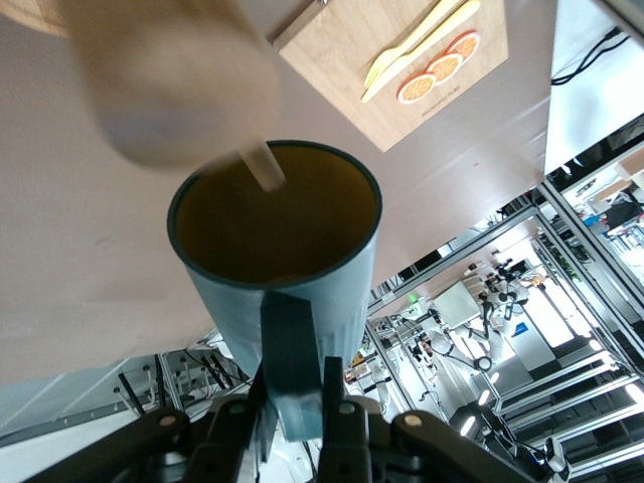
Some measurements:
<question>Tell me how far it is between the thin peg at 261,165 and the surface at 473,213. Measure in centimeters.</question>
<answer>I'd say 138.3 cm.</answer>
<question>Work out whether the surface at 327,36 or the surface at 473,213 is the more distant one.</question>
<answer>That's the surface at 473,213.</answer>
<question>How far from the surface at 5,244 is the surface at 338,334 in centimeters?</question>
<answer>They're about 49.9 cm apart.</answer>
<question>the camera and the thin peg at 261,165 less than 10 cm apart?</question>
<answer>no</answer>
<question>Give the depth of the surface at 338,334 relative to the camera. Measure in centimeters.</question>
<answer>Estimated at 15.7 cm.</answer>
